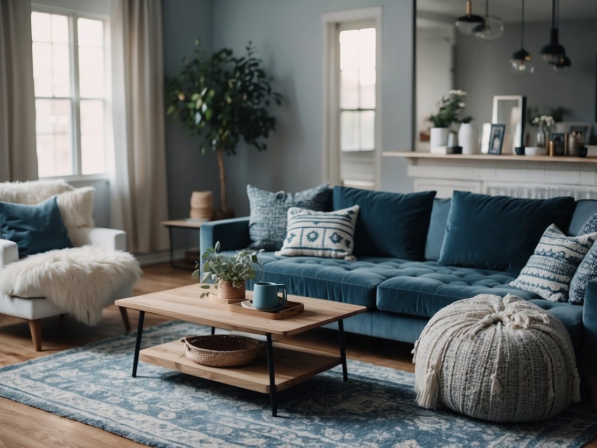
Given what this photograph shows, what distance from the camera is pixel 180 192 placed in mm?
7094

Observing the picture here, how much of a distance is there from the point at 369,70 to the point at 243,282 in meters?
3.22

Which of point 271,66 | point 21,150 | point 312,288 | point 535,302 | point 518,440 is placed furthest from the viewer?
point 271,66

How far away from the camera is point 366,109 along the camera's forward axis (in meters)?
6.43

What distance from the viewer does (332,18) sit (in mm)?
6384

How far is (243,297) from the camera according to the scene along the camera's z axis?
3.62 meters

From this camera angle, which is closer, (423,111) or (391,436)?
(391,436)

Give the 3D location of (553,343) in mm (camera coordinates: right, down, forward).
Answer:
(1067, 499, 3073)

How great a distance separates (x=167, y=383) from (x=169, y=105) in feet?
12.0

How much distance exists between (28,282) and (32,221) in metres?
0.70

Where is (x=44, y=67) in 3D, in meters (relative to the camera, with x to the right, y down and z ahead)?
(-2.06, -1.27, 5.94)

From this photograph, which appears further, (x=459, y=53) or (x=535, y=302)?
(x=459, y=53)

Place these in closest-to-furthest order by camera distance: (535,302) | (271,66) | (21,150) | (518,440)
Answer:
1. (518,440)
2. (535,302)
3. (21,150)
4. (271,66)

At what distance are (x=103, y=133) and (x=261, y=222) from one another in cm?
228

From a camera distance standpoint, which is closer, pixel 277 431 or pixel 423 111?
pixel 277 431

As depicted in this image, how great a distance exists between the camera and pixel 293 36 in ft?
21.9

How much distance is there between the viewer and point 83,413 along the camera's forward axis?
10.6 ft

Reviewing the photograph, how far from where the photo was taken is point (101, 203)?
21.2ft

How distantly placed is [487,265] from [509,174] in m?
1.55

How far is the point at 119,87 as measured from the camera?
6.38 metres

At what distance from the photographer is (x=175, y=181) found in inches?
277

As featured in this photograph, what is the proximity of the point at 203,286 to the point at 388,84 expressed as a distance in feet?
10.1

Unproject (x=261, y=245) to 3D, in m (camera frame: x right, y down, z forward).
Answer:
(-0.24, 0.14, 4.86)
